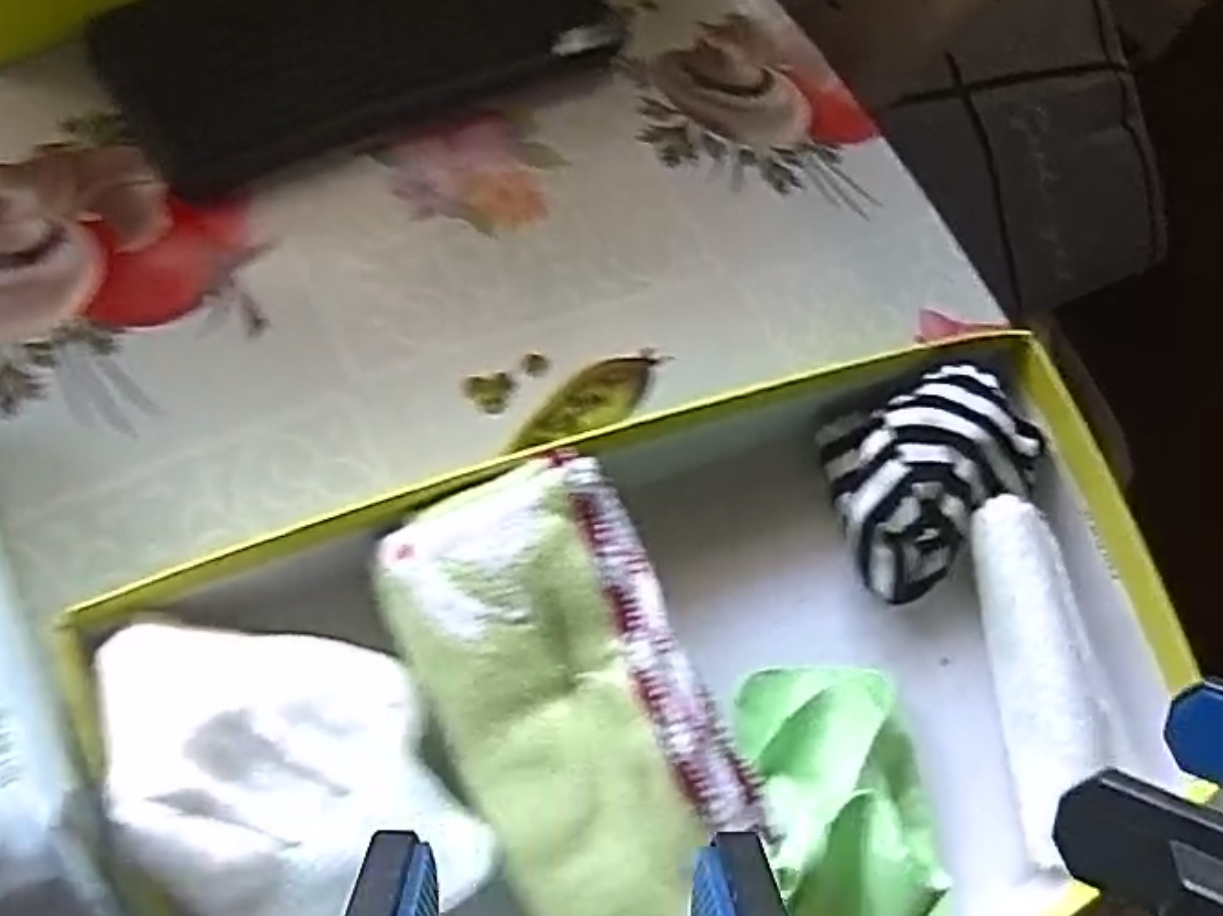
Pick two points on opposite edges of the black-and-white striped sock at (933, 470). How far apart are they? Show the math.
Physical size ≈ 4.6 cm
Opposite edges: (894, 389), (968, 540)
Size in pixels = √((968 - 894)² + (540 - 389)²) = 168 px
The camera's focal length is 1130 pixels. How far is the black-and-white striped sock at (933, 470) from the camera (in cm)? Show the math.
Depth = focal length × physical size / size in pixels = 1130 × 4.6 / 168 = 30.9 cm
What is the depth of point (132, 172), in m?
0.281
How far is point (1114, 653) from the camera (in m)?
0.318
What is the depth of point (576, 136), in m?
0.333
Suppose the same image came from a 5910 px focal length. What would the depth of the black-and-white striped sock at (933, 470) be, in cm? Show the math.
Depth = focal length × physical size / size in pixels = 5910 × 4.6 / 168 = 161.8 cm
